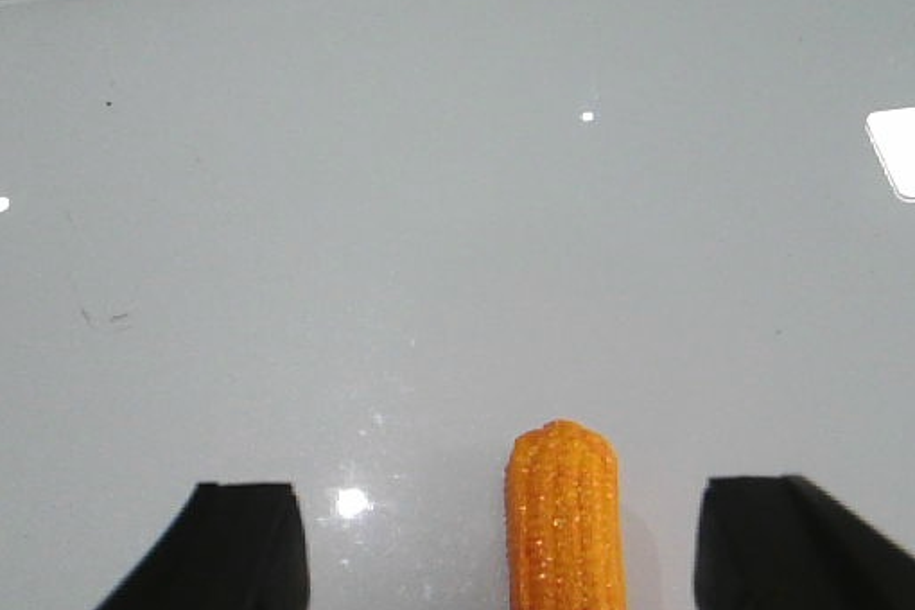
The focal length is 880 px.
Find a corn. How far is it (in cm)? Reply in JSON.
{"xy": [564, 533], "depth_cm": 32.8}
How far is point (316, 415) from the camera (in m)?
0.434
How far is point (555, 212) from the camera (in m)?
0.508
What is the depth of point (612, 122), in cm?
55.6
